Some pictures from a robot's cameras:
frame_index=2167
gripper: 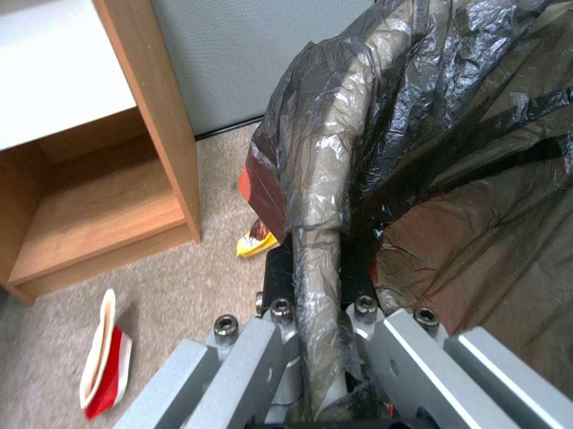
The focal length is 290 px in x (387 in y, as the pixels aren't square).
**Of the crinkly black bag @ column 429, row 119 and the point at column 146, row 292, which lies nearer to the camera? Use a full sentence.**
Out of the crinkly black bag @ column 429, row 119 and the point at column 146, row 292, closest to the camera is the crinkly black bag @ column 429, row 119.

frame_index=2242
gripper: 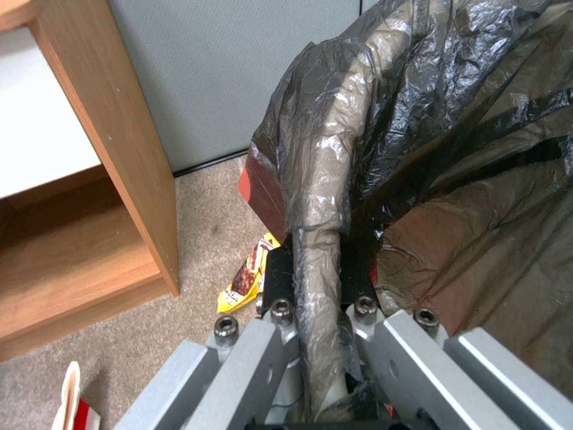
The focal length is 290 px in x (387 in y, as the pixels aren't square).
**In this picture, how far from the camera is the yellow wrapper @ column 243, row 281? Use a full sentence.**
The yellow wrapper @ column 243, row 281 is at a depth of 56.9 centimetres.

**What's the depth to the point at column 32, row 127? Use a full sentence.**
The point at column 32, row 127 has a depth from the camera of 36.1 centimetres.

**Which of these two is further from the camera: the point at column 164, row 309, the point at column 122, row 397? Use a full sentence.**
Of the point at column 164, row 309 and the point at column 122, row 397, the one farther from the camera is the point at column 164, row 309.

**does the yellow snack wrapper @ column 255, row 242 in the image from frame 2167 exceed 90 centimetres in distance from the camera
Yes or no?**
No

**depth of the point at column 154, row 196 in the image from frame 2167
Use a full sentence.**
The point at column 154, row 196 in the image from frame 2167 has a depth from the camera of 65.3 centimetres.

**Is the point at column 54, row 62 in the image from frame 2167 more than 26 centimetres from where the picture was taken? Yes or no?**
Yes

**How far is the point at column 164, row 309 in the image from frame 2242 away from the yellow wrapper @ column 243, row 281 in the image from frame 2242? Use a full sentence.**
The segment joining the point at column 164, row 309 in the image from frame 2242 and the yellow wrapper @ column 243, row 281 in the image from frame 2242 has a length of 17.1 centimetres.

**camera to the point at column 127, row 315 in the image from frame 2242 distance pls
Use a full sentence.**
The point at column 127, row 315 in the image from frame 2242 is at a depth of 59.0 centimetres.

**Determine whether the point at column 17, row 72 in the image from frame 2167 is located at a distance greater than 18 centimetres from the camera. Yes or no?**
Yes

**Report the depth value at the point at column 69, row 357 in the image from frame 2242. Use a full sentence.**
Seen from the camera, the point at column 69, row 357 in the image from frame 2242 lies at a depth of 55.4 centimetres.

